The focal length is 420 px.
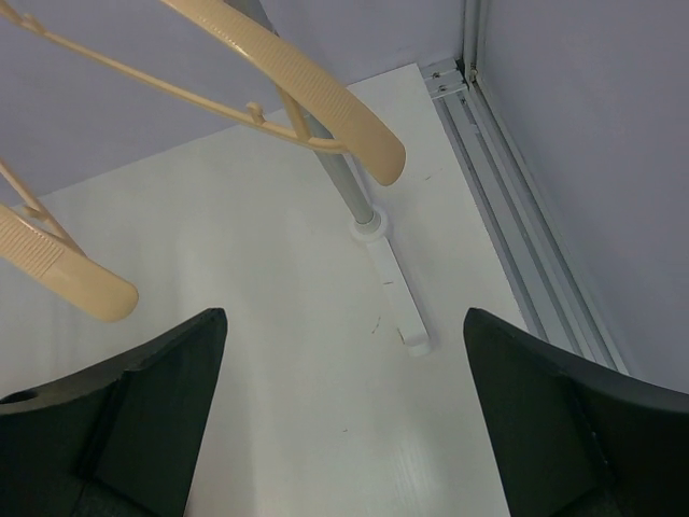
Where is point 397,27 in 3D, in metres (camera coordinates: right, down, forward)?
(0.072, -0.345, 0.613)

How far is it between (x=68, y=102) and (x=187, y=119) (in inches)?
6.39

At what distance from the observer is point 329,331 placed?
545 mm

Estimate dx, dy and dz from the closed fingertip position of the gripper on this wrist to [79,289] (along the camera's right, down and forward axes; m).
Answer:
(-0.138, -0.006, 0.067)

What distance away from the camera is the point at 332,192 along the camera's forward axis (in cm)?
62.1

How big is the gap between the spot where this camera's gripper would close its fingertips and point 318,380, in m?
0.398

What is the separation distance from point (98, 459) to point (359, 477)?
453 millimetres

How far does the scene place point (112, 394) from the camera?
80mm

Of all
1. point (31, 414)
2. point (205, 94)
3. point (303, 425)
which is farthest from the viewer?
point (205, 94)

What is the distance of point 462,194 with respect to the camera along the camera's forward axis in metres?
0.573

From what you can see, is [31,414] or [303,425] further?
[303,425]

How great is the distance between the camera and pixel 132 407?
0.086 meters

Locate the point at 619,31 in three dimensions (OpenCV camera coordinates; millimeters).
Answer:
(226, -193, 348)

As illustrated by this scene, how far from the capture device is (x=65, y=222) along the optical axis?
28.15 inches

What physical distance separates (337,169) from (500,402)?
34.6 centimetres

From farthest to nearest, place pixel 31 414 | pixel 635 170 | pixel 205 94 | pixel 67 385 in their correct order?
pixel 205 94, pixel 635 170, pixel 67 385, pixel 31 414

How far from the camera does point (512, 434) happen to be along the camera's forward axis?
0.107 m

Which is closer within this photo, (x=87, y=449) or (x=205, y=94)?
(x=87, y=449)

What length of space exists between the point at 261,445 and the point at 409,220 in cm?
34.5

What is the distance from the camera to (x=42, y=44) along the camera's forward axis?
0.517m

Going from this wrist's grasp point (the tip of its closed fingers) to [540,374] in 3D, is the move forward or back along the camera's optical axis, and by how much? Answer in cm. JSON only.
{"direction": "back", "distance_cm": 5.8}

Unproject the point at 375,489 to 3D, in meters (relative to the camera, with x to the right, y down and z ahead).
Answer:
(0.029, 0.252, 0.466)

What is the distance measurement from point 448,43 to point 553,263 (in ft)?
1.264

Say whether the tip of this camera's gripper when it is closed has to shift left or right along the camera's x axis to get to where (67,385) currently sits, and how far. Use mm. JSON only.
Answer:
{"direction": "left", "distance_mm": 54}

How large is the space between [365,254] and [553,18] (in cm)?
34.0

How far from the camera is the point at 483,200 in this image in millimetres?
572

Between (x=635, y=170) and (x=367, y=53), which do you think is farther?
(x=367, y=53)
